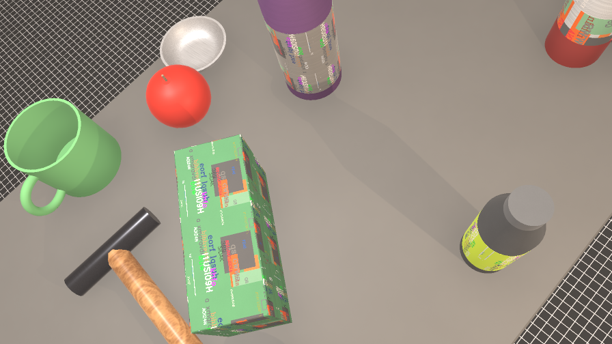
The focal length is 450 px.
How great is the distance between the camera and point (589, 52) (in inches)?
18.70

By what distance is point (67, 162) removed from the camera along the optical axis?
47.0 cm

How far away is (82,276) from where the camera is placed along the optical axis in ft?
1.546

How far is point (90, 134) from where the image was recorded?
1.606 ft

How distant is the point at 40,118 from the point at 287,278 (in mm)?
337

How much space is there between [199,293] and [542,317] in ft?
3.018

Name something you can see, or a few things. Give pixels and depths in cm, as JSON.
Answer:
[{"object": "bowl", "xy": [194, 43], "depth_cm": 59.3}, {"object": "mug", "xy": [50, 142], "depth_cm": 54.1}, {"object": "bottle", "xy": [507, 228], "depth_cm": 32.9}, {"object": "hammer", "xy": [132, 277], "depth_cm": 46.2}]

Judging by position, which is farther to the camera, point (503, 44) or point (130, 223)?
point (503, 44)

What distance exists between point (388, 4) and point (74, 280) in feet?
1.612

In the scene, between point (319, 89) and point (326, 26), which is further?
point (319, 89)

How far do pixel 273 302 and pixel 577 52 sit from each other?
0.411m

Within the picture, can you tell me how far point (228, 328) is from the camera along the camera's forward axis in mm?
381

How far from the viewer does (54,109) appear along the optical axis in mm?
510

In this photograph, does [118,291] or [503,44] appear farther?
[503,44]

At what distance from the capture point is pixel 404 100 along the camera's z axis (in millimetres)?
519

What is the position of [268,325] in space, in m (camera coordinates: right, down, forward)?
(-0.036, 0.148, 0.428)

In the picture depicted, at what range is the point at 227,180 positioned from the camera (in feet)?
1.319

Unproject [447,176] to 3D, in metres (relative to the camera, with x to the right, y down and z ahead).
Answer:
(0.151, 0.005, 0.478)
